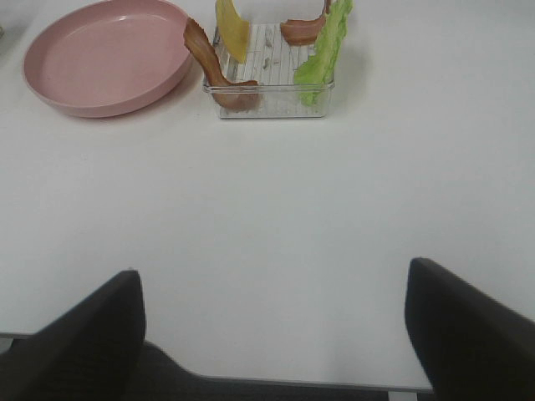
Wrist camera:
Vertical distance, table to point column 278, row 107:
0.7 inches
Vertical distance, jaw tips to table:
8.1 inches
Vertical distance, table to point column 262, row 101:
1.1 inches
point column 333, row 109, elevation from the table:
0.0 inches
